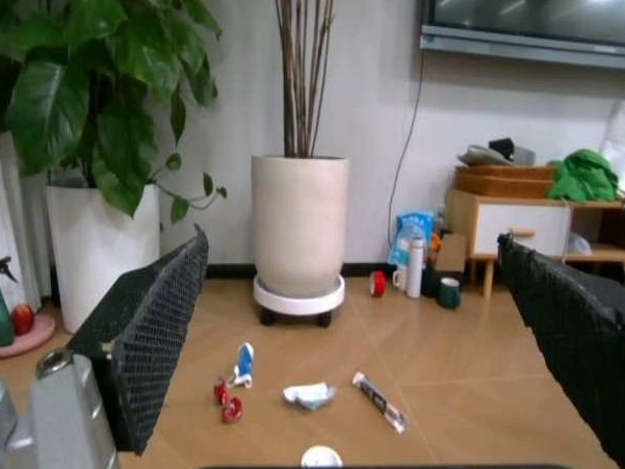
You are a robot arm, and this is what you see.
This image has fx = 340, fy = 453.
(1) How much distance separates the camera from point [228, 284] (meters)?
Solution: 1.71 metres
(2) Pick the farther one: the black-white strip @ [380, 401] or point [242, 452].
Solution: the black-white strip @ [380, 401]
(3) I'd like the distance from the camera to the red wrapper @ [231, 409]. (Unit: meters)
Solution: 0.89 metres
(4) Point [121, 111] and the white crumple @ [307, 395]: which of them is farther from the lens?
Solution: point [121, 111]
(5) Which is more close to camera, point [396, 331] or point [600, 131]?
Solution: point [396, 331]
